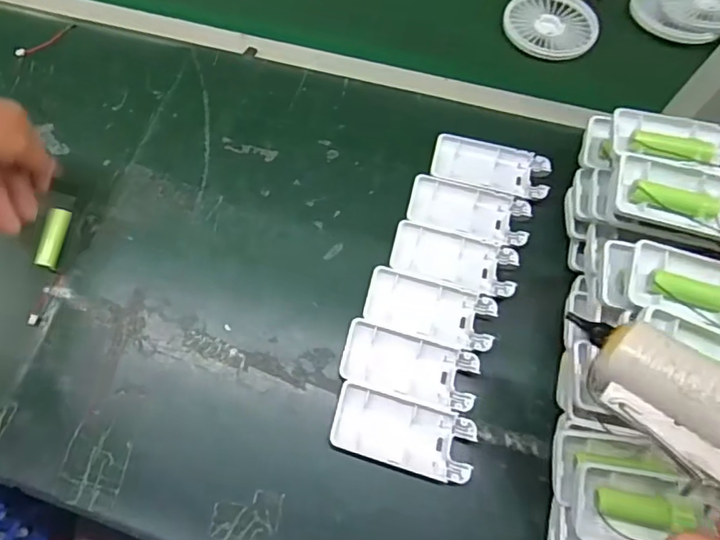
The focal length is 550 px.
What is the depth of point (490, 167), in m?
0.459
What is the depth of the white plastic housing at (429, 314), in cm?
41.2
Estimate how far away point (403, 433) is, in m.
0.371
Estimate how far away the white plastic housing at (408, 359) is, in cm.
39.6
